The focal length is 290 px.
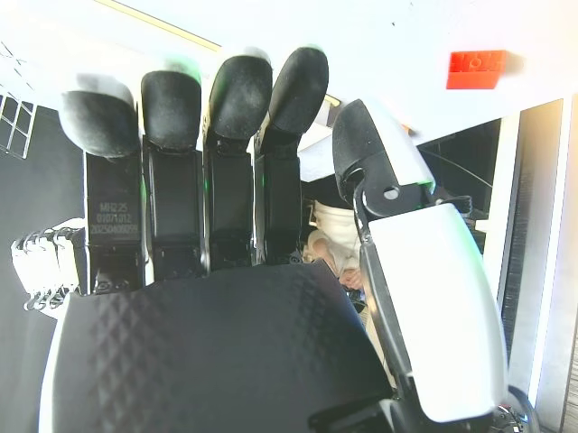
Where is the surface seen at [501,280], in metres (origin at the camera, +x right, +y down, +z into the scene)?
(0.354, 0.082, 0.471)

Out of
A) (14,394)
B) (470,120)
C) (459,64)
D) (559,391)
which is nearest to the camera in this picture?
(459,64)

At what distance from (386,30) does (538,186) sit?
0.46 metres

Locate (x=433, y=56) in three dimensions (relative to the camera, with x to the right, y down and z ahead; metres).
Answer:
(0.098, -0.122, 0.193)

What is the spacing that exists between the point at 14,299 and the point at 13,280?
38 millimetres

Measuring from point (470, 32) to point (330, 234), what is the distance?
1464mm

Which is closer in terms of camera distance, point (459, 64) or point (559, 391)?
point (459, 64)

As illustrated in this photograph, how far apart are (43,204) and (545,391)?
0.89m

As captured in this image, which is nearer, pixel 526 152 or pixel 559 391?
pixel 559 391

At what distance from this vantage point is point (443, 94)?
232mm

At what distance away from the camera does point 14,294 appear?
19.93 inches

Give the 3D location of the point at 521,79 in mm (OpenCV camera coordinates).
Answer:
(163, -108, 193)

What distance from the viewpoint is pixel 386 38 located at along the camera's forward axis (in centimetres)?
18.6

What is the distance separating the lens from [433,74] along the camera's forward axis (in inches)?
8.31

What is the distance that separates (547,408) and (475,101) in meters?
0.42

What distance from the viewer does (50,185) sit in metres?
0.55

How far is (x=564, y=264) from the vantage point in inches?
15.57

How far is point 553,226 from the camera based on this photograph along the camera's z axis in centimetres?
42.6

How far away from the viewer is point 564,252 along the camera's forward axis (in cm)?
40.2

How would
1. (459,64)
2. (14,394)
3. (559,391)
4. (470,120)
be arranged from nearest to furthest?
(459,64) < (470,120) < (559,391) < (14,394)

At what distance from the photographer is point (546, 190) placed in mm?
450

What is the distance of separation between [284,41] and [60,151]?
582 millimetres

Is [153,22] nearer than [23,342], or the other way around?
[153,22]
